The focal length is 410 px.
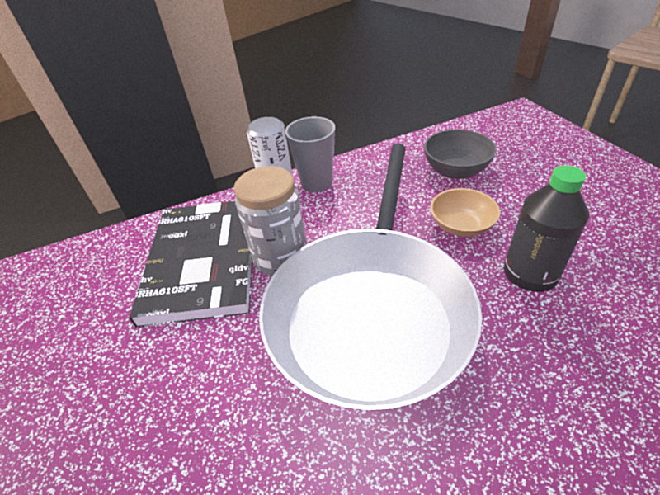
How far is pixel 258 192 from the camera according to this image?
47.3 centimetres

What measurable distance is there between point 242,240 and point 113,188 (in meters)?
1.439

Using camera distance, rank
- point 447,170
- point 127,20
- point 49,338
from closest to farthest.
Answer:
point 49,338, point 447,170, point 127,20

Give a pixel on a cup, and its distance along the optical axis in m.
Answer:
(313, 152), 0.615 m

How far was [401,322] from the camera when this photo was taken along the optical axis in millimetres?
481

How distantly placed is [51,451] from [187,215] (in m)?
0.339

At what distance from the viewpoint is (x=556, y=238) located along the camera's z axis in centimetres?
44.0

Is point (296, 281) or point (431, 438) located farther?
point (296, 281)

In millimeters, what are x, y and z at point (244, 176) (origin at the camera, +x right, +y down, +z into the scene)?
(-103, -86, 499)

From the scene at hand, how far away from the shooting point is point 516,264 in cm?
49.5

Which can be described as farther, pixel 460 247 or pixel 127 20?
pixel 127 20

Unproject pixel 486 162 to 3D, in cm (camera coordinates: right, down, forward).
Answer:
(23.9, -12.9, 63.0)

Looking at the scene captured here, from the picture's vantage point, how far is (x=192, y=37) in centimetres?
163.2

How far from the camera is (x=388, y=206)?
21.95 inches

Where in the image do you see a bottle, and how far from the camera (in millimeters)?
(547, 232), 439 millimeters

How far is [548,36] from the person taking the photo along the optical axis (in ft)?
7.905

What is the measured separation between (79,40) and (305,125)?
119.6 cm

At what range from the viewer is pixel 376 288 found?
521mm

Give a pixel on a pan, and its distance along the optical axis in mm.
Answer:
(371, 313), 493 mm

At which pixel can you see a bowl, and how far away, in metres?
(464, 212), 0.609 metres

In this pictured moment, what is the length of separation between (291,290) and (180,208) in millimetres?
257
